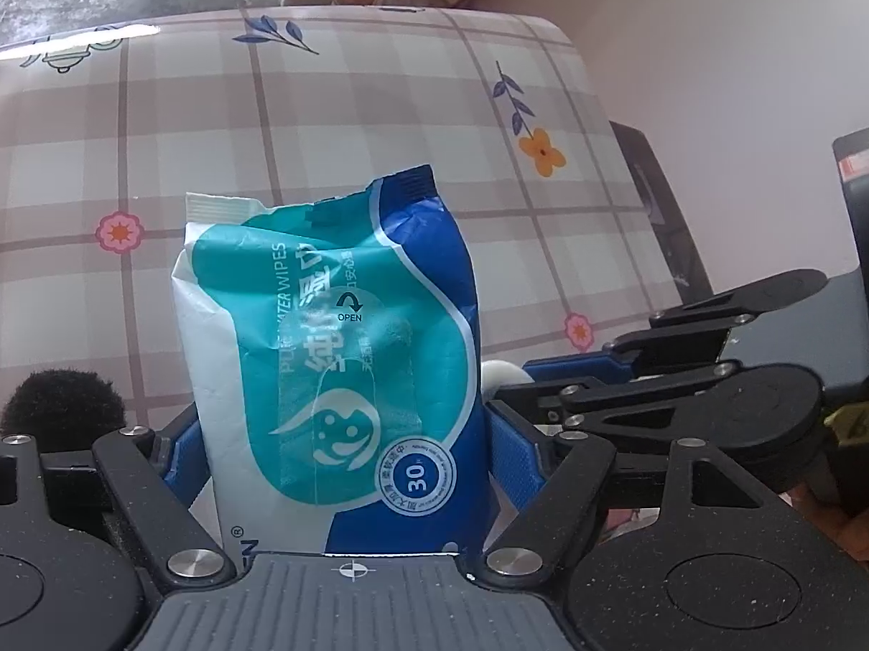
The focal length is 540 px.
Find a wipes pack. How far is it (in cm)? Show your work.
Pixel: (327, 324)
Edges: (194, 388), (477, 354)
Size in pixels = sqrt((477 - 194)**2 + (388 - 354)**2) = 285 px
True size ~ 6.8 cm
Distance from the camera = focal length * true size / size in pixels = 540 * 6.8 / 285 = 12.9 cm
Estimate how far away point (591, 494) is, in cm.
7.4
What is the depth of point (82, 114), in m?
0.230
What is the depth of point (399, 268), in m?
0.134
